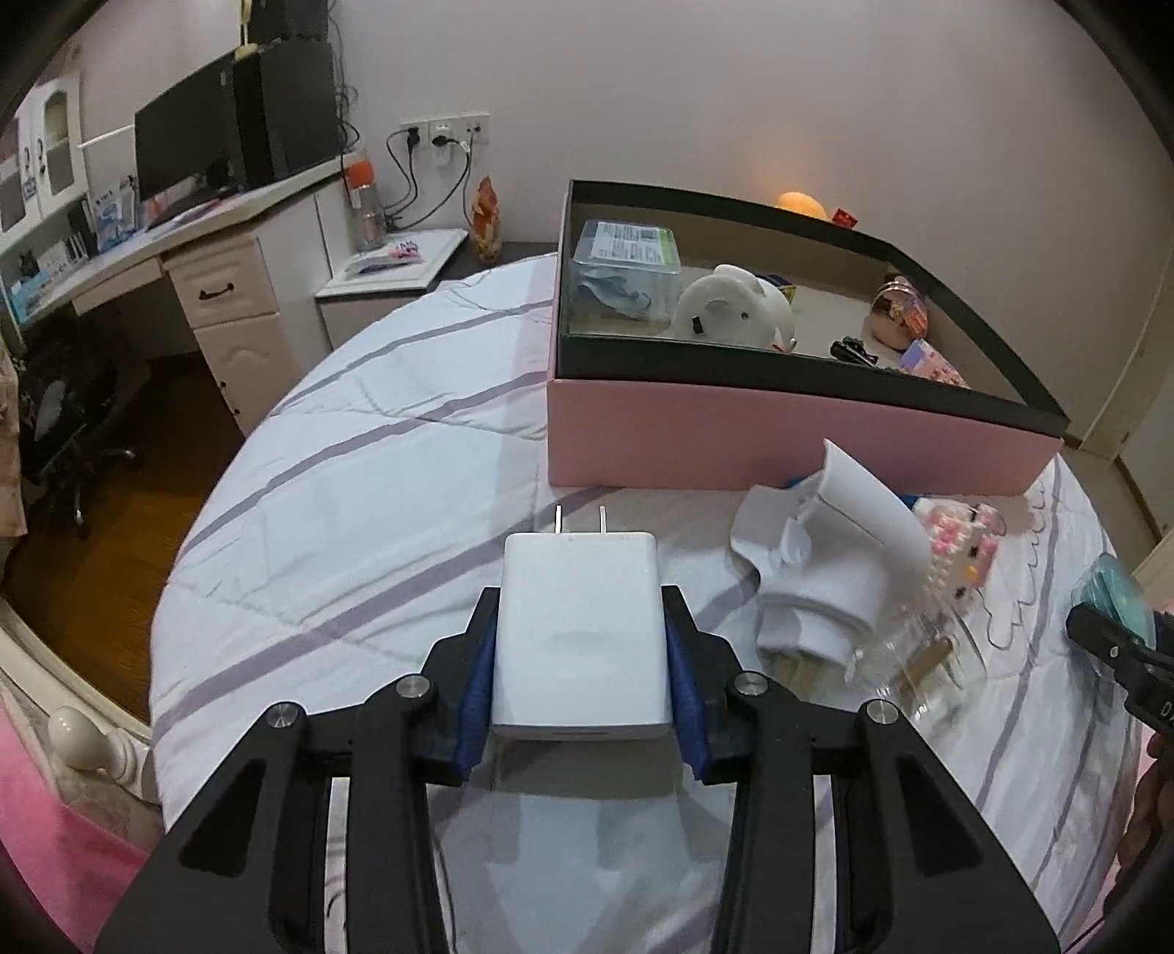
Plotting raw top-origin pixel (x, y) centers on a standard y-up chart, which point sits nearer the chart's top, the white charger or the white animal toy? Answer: The white charger
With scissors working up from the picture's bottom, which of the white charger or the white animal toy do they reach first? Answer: The white charger
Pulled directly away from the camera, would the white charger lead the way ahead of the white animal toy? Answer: No
